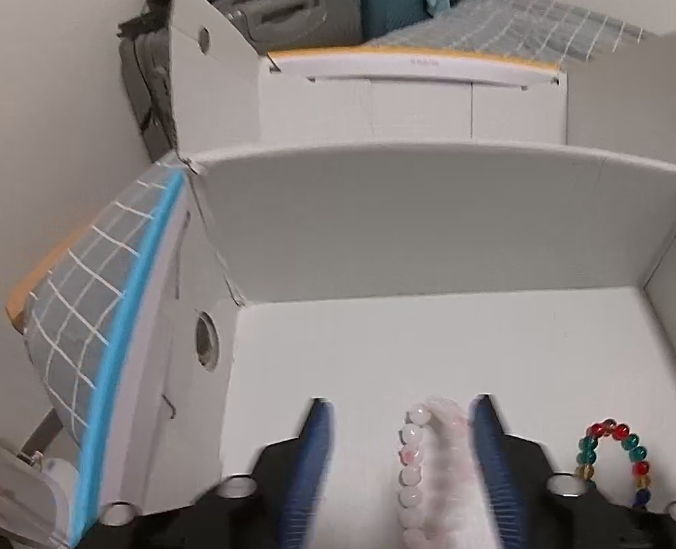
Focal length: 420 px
Question: Report the depth value at pixel (648, 444).
Answer: Approx. 7.5 in

Question: In this picture, how far from the camera is pixel (670, 261)?
Answer: Approx. 9.5 in

Question: Of pixel (356, 209) and pixel (85, 155), which has the smaller depth?
Answer: Pixel (356, 209)

